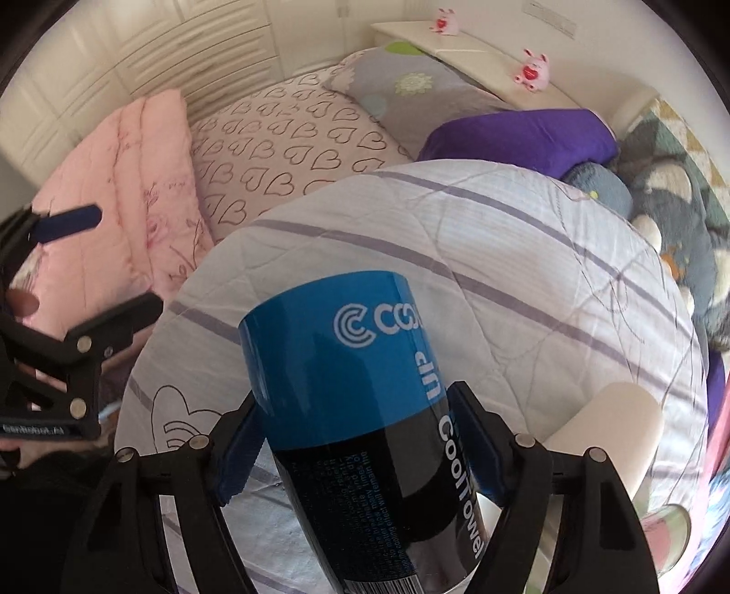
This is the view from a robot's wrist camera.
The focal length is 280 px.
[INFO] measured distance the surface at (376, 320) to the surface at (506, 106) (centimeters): 84.2
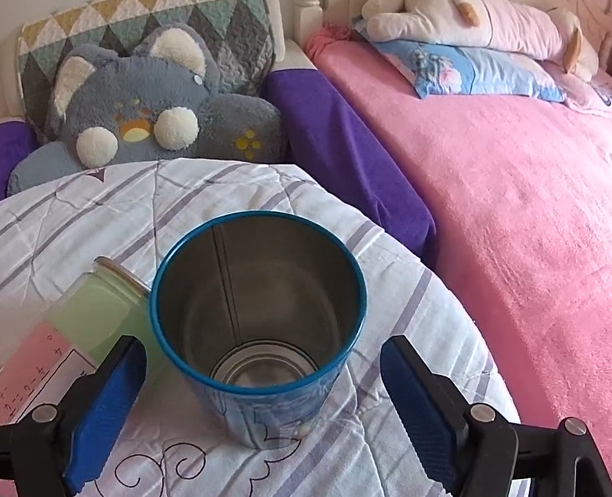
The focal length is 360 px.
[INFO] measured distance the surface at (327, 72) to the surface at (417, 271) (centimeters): 74.7
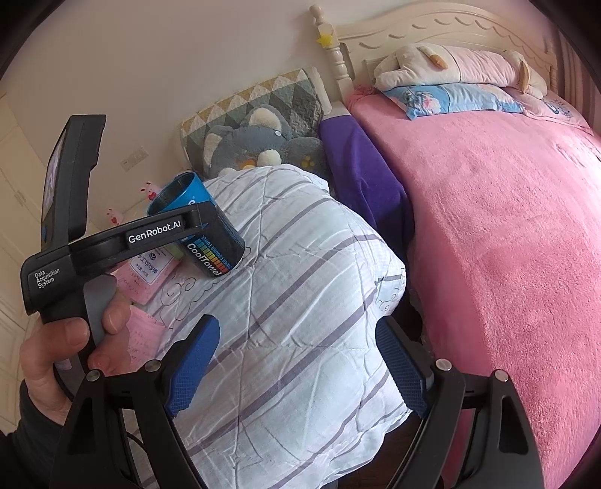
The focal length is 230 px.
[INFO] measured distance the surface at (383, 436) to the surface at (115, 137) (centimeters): 180.6
